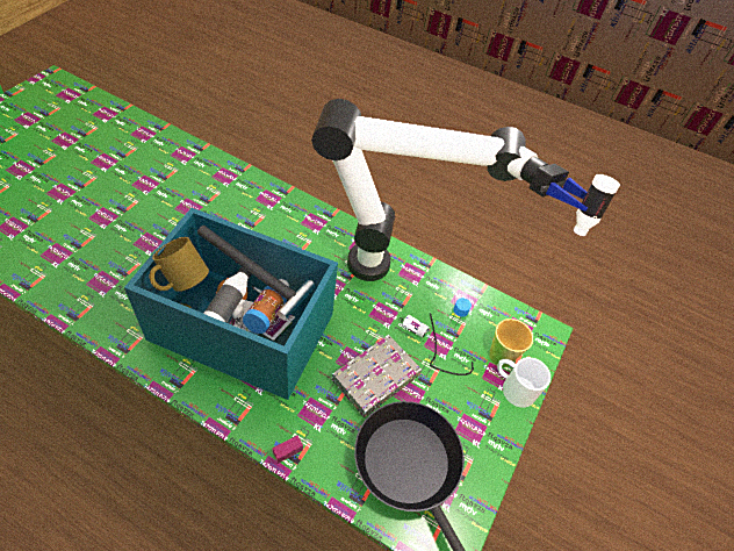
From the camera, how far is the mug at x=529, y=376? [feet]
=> about 4.5 feet
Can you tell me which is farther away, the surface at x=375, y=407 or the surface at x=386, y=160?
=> the surface at x=386, y=160
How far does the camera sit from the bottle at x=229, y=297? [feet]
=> about 4.0 feet
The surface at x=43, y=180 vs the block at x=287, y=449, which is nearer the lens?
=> the block at x=287, y=449
